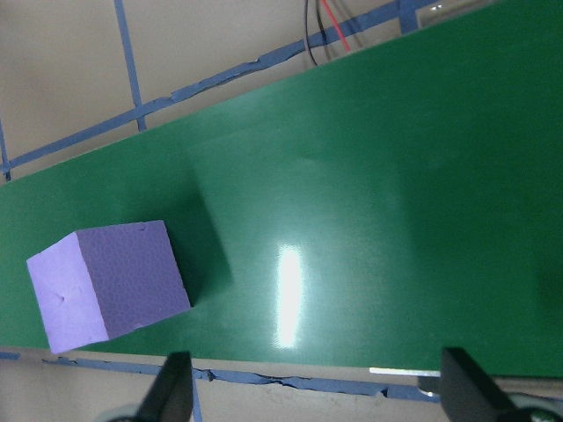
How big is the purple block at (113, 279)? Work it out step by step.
True span ≈ 8.8 cm
Opposite edges: (38, 300), (175, 262)
Apparent span = √((175 - 38)² + (300 - 262)²) = 142 px
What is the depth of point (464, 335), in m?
0.179
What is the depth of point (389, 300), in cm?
19.4
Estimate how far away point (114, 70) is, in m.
0.371
